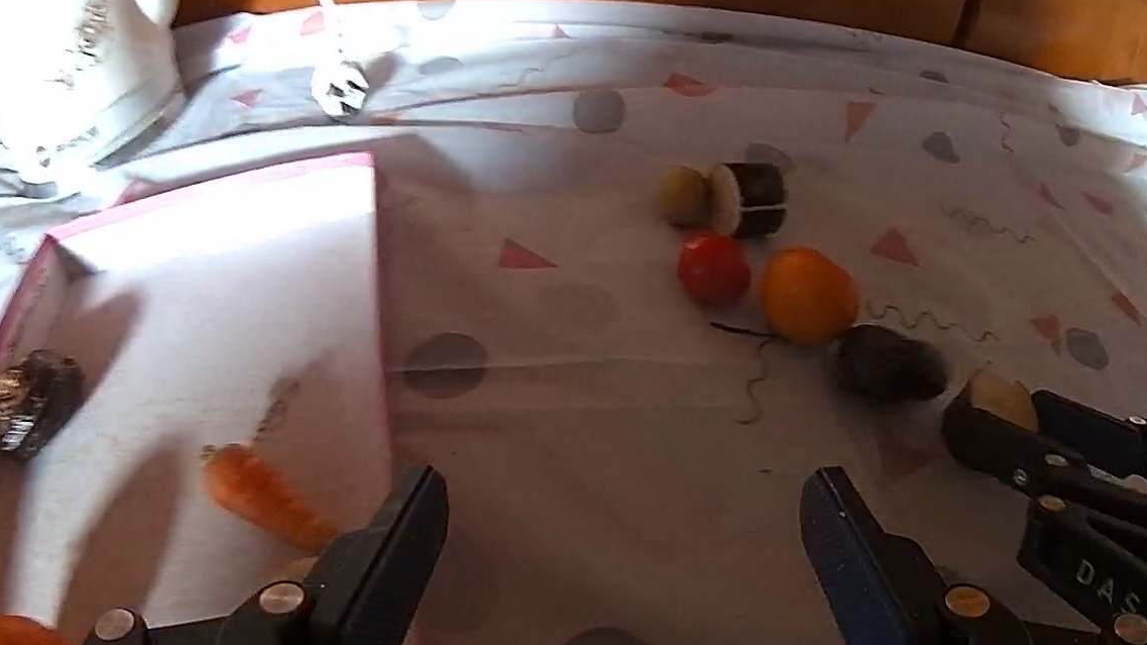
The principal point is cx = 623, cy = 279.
1. The camera defines the axes x right, y down, z forward. What's the position of the carrot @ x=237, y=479 relative to it in centimeters?
(-10.9, 4.9, 14.7)
